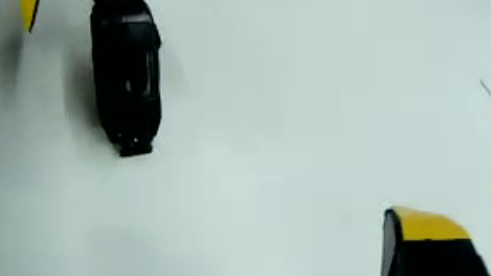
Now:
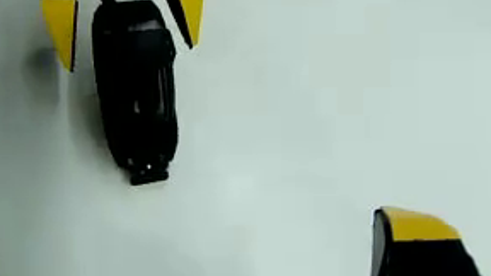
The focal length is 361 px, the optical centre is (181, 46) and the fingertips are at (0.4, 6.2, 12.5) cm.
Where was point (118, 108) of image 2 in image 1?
[111, 86]
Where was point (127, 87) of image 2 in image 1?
[119, 68]
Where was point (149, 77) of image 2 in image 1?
[138, 59]
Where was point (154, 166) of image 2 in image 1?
[140, 140]
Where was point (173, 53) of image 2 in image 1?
[158, 42]
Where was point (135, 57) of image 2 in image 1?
[127, 42]
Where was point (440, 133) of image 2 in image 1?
[406, 130]
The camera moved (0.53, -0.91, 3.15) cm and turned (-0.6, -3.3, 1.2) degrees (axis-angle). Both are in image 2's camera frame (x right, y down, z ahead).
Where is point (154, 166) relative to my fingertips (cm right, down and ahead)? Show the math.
In image 1: (140, 140)
Lens distortion: too large to triangulate
Depth by eye: about 20.4 cm
Right of the camera: about -1.6 cm
Down from the camera: about 7.1 cm
From the fingertips = (right, down, depth) - fingertips = (-1.6, 7.1, 20.4) - (0.4, 6.2, 12.5) = (-2.0, 0.9, 7.9) cm
Between the fingers? no
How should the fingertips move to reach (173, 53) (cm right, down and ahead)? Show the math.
In image 1: (158, 42)
Lens distortion: small
Corrected for the turn = (158, 42) rotated by (0.6, 3.3, -1.2) degrees = (179, 38)
Disparity in y = 38 - 53 = -15 px
Pixels from centre = 38 - 46 = -8 px
Depth = (focal length * move down - pixels from centre * move ahead) / disparity = (361 * (-0.91) - (-8) * 3.15) / (-15) = (-328.51 - (-25.2)) / (-15) = -303.31 / (-15) = 20.2 cm
Right of the camera = (x - centre x) * depth / focal length = (173 - 181) * 20.2 / 361 = -0.4 cm
Down from the camera = (y - centre y) * depth / focal length = (53 - 46) * 20.2 / 361 = 0.4 cm
From the fingertips = (right, down, depth) - fingertips = (-0.4, 0.4, 20.2) - (0.4, 6.2, 12.5) = (-0.8, -5.8, 7.7) cm
Between the fingers? no
